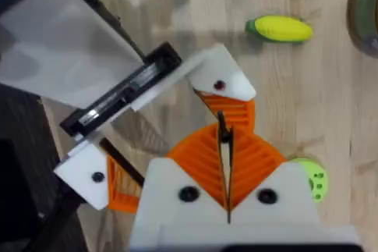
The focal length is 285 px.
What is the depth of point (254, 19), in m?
0.379
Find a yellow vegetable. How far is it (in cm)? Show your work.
Pixel: (281, 29)
Opposite edges: (245, 26), (311, 31)
Apparent span = √((311 - 245)² + (31 - 26)²) = 66 px
Physical span ≈ 9.1 cm
Depth = focal length × physical span / apparent span = 285 × 9.1 / 66 = 39.3 cm
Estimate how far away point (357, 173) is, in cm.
48.6
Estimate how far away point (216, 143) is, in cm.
17.6
